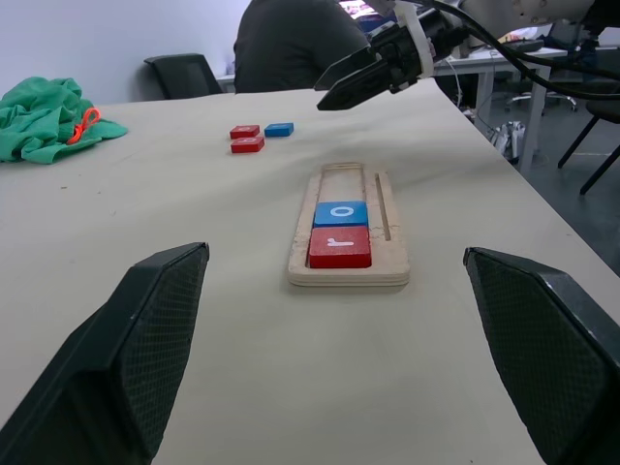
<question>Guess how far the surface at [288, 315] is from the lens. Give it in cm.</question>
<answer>Approx. 16.8 centimetres</answer>
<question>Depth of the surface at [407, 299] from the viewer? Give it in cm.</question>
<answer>Approx. 17.1 centimetres</answer>
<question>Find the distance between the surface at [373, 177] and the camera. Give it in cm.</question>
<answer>Approx. 28.1 centimetres</answer>
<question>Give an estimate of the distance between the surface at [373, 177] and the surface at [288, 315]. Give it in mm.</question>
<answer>Approx. 148 millimetres</answer>
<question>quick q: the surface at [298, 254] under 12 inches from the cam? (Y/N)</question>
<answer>Y</answer>
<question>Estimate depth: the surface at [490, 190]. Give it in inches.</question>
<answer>Approx. 10.5 inches</answer>
